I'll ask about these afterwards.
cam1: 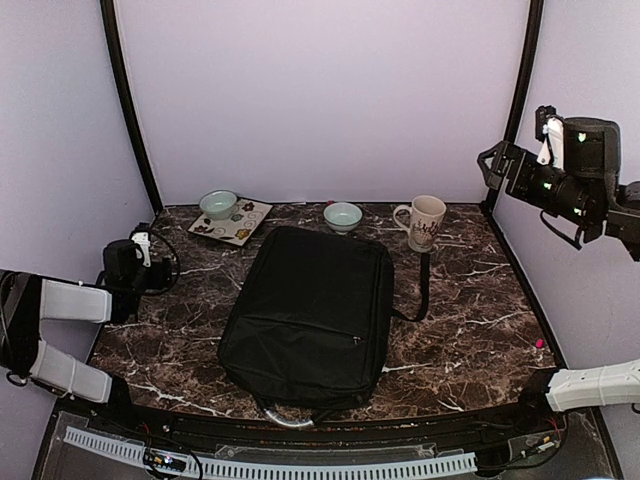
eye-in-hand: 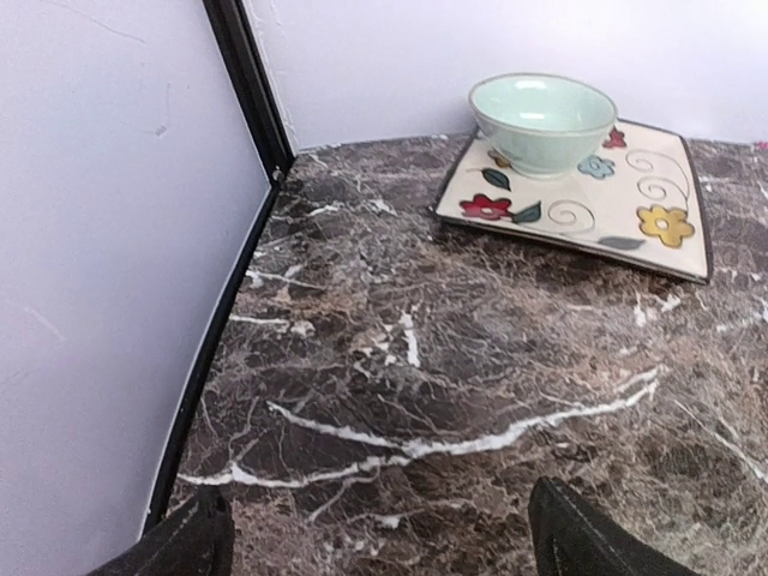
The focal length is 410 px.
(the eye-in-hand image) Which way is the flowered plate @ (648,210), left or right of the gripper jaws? right
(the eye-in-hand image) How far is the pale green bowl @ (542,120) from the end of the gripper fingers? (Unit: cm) 33.1
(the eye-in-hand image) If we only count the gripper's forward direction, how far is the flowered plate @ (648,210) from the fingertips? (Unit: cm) 20.8
